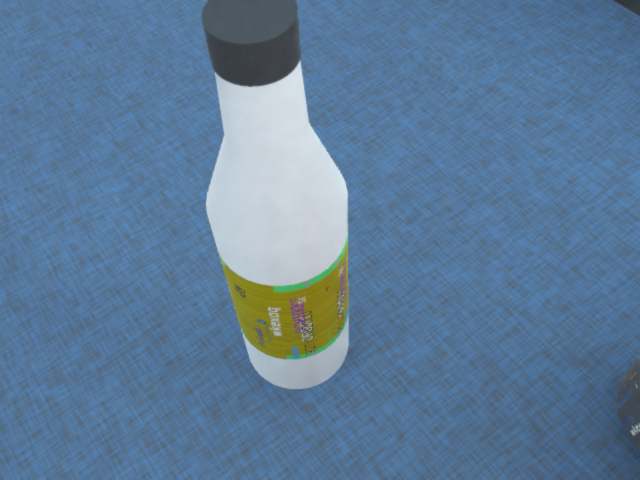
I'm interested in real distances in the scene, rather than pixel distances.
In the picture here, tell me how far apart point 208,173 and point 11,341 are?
0.167 m

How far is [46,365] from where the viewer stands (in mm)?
397

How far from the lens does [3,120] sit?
51.4cm

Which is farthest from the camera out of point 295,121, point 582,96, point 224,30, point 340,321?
point 582,96

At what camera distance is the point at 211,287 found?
423 millimetres

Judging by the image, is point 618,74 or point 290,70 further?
point 618,74

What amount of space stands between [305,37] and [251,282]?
0.323m

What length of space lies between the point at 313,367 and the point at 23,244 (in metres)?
0.220

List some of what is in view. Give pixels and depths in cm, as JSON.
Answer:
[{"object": "bottle", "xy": [276, 198], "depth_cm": 25.4}]

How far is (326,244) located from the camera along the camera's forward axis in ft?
0.910

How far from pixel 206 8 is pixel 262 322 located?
0.156 metres

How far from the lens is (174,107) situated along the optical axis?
515mm

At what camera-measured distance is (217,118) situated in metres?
0.507

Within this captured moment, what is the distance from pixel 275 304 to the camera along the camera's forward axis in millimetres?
302

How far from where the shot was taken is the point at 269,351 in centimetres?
34.7

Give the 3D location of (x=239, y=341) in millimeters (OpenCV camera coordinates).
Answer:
(-48, 60, 401)

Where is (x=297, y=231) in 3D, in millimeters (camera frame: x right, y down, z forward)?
(-9, -3, 264)

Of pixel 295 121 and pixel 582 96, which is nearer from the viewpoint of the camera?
pixel 295 121
